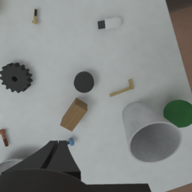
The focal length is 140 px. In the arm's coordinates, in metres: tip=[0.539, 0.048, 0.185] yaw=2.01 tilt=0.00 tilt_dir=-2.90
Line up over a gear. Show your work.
Gear: at (12, 80)
Where the gripper would land: (74, 87)
Gap right in the picture ≈ -0.114 m
Gap up in the picture ≈ 0.019 m
Picture right, in the arm's axes = (cos(yaw), sin(yaw)) = (cos(2.01), sin(2.01)) = (-0.425, 0.905)
Picture up, in the arm's axes = (-sin(yaw), cos(yaw)) = (-0.905, -0.425)
Move = gap right · picture right + gap up · picture up = -0.114 · (-0.425, 0.905) + 0.019 · (-0.905, -0.425) = (0.031, -0.111) m
Target = tip + move = (0.539, 0.048) + (0.031, -0.111) = (0.570, -0.063) m
Distance to move = √(0.031² + (-0.111)²) = 0.115 m
Lined up to begin with (within 0.02 m)? 0.115 ≥ 0.02, so no
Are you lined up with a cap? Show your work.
Cap: at (84, 82)
Where the gripper would land: (74, 87)
Gap right in the picture ≈ 0.021 m
Gap up in the picture ≈ 0.016 m
Picture right, in the arm's axes = (cos(yaw), sin(yaw)) = (cos(2.01), sin(2.01)) = (-0.425, 0.905)
Picture up, in the arm's axes = (-sin(yaw), cos(yaw)) = (-0.905, -0.425)
Move = gap right · picture right + gap up · picture up = 0.021 · (-0.425, 0.905) + 0.016 · (-0.905, -0.425) = (-0.023, 0.012) m
Target = tip + move = (0.539, 0.048) + (-0.023, 0.012) = (0.516, 0.060) m
Distance to move = √((-0.023)² + 0.012²) = 0.026 m
Lined up (within 0.02 m)? 0.026 ≥ 0.02, so no
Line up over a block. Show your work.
Block: at (74, 114)
Where the gripper would land: (74, 87)
Gap right in the picture ≈ 0.000 m
Gap up in the picture ≈ -0.047 m
Picture right, in the arm's axes = (cos(yaw), sin(yaw)) = (cos(2.01), sin(2.01)) = (-0.425, 0.905)
Picture up, in the arm's axes = (-sin(yaw), cos(yaw)) = (-0.905, -0.425)
Move = gap right · picture right + gap up · picture up = 0.000 · (-0.425, 0.905) + (-0.047) · (-0.905, -0.425) = (0.043, 0.020) m
Target = tip + move = (0.539, 0.048) + (0.043, 0.020) = (0.582, 0.068) m
Distance to move = √(0.043² + 0.020²) = 0.047 m
Lined up to begin with (within 0.02 m)? 0.047 ≥ 0.02, so no
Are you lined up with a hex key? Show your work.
Hex key: at (124, 89)
Where the gripper would land: (74, 87)
Gap right in the picture ≈ 0.102 m
Gap up in the picture ≈ -0.004 m
Picture right, in the arm's axes = (cos(yaw), sin(yaw)) = (cos(2.01), sin(2.01)) = (-0.425, 0.905)
Picture up, in the arm's axes = (-sin(yaw), cos(yaw)) = (-0.905, -0.425)
Move = gap right · picture right + gap up · picture up = 0.102 · (-0.425, 0.905) + (-0.004) · (-0.905, -0.425) = (-0.040, 0.094) m
Target = tip + move = (0.539, 0.048) + (-0.040, 0.094) = (0.499, 0.142) m
Distance to move = √((-0.040)² + 0.094²) = 0.102 m
Lined up (within 0.02 m)? 0.102 ≥ 0.02, so no
